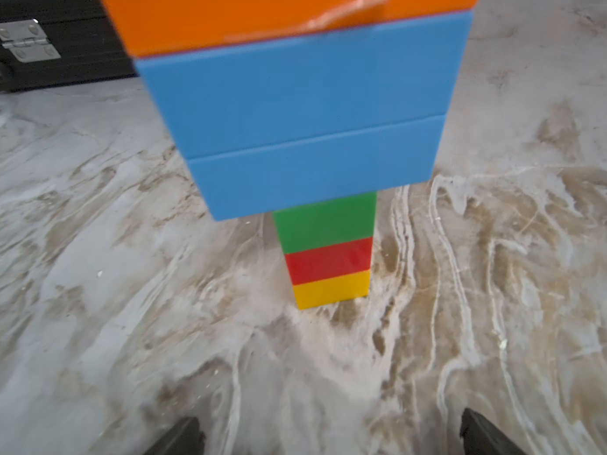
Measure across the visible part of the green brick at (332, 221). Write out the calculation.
True size ≈ 3.1 cm
Opposite edges: (277, 233), (375, 213)
Size in pixels = sqrt((375 - 277)^2 + (233 - 213)^2) = 100 px
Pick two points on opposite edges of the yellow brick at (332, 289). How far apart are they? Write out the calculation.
True size ≈ 3.2 cm
Opposite edges: (295, 298), (369, 282)
Size in pixels = sqrt((369 - 295)^2 + (298 - 282)^2) = 76 px
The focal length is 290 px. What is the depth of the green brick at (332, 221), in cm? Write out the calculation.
Depth = focal length * true size / size in pixels = 290 * 3.1 / 100 = 9.0 cm
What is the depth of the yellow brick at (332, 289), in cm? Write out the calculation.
Depth = focal length * true size / size in pixels = 290 * 3.2 / 76 = 12.2 cm
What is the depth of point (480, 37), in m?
0.268
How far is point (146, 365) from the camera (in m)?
0.121
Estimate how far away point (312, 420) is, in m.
0.107
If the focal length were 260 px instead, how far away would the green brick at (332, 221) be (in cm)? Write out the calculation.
Depth = focal length * true size / size in pixels = 260 * 3.1 / 100 = 8.1 cm
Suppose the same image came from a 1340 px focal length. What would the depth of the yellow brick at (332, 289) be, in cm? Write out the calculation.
Depth = focal length * true size / size in pixels = 1340 * 3.2 / 76 = 56.4 cm
